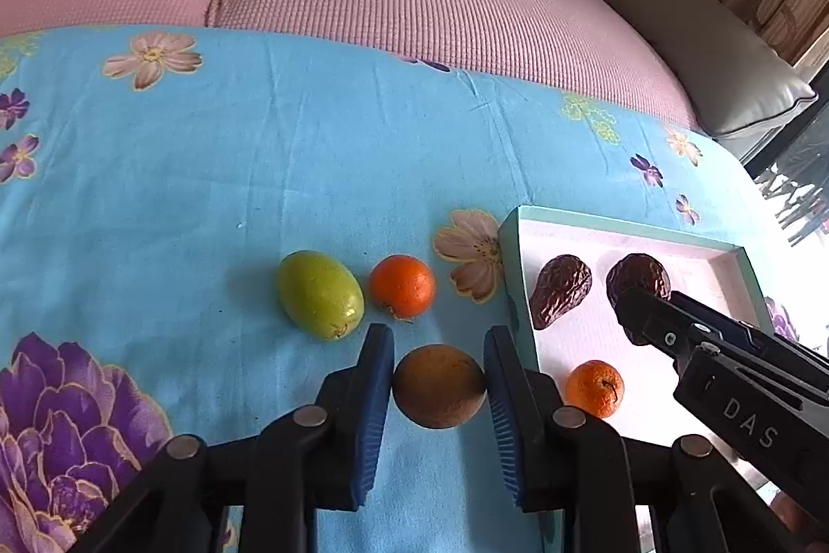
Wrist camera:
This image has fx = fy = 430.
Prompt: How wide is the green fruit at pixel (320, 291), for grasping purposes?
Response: approx. 51 mm

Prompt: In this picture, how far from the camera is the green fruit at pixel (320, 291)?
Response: approx. 200 mm

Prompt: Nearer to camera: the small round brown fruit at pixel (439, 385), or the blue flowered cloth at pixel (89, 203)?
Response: the small round brown fruit

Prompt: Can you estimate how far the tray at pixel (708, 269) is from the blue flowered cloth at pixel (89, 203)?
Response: approx. 526 mm

